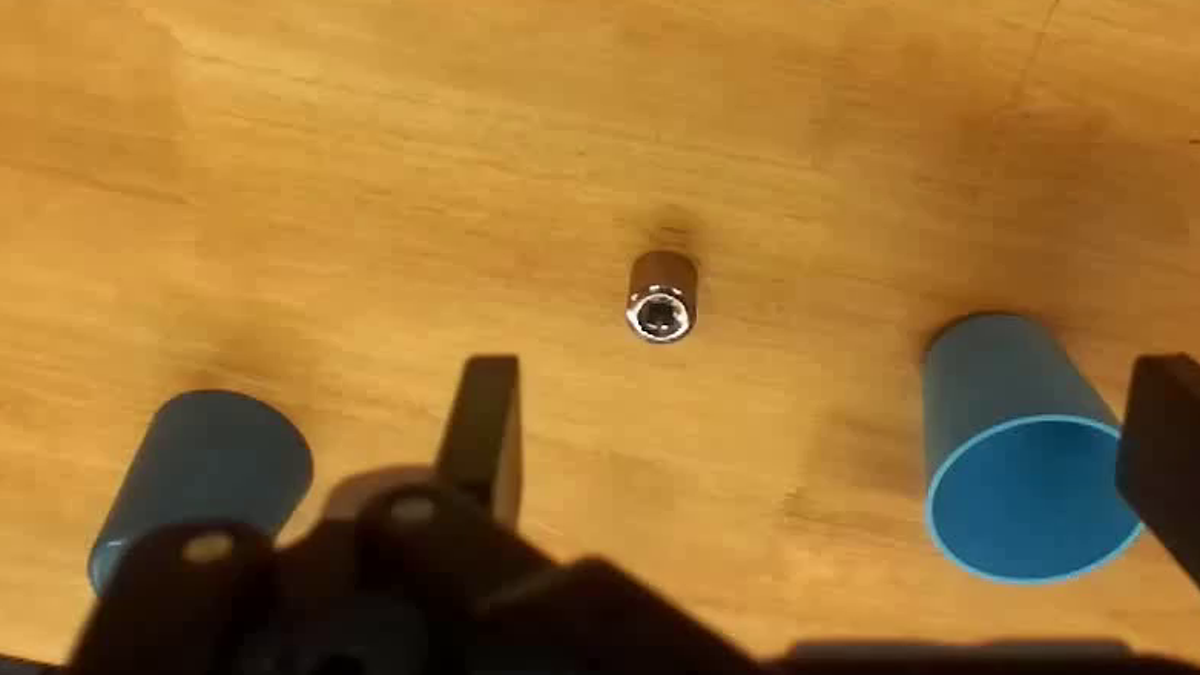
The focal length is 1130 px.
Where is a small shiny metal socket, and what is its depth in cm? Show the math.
Position in the image: (662, 306)
Endpoints: (662, 250), (662, 342)
Apparent span = 342 − 250 = 92 px
Real span ≈ 3.6 cm
Distance = focal length × real span / apparent span = 1130 × 3.6 / 92 = 44.2 cm
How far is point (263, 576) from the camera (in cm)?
10.5
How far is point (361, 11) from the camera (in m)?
0.410
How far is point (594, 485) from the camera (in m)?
0.513
